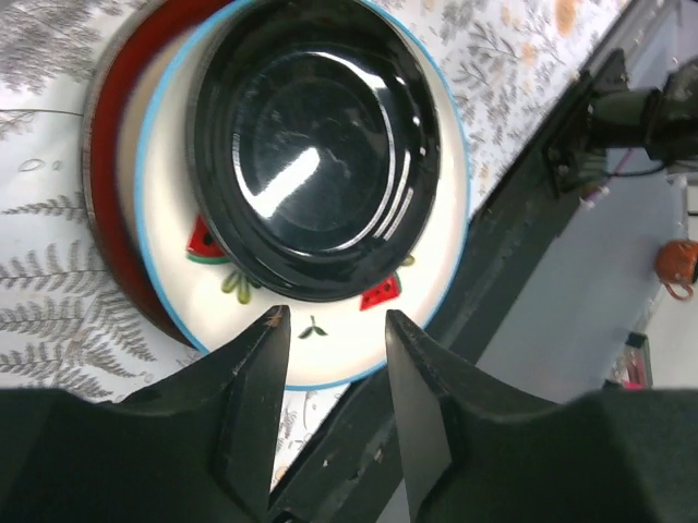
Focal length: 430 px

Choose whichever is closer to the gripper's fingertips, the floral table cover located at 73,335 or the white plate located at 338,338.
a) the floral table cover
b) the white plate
b)
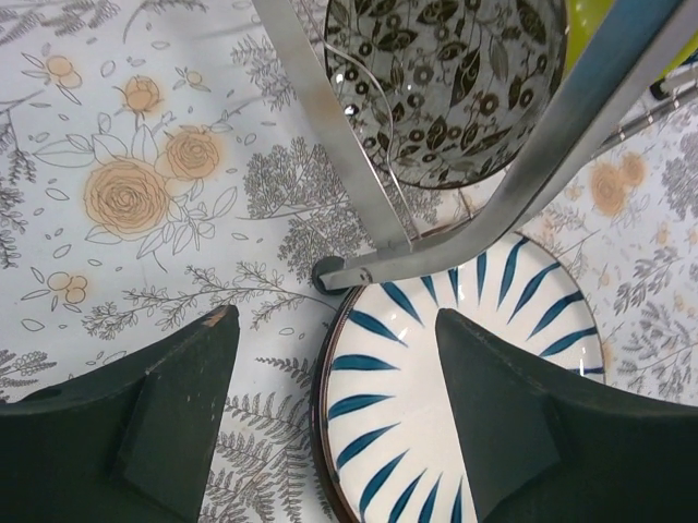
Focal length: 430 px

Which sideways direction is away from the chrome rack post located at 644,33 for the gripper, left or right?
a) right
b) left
b)
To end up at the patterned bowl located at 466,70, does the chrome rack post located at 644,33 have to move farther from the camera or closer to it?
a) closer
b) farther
b)
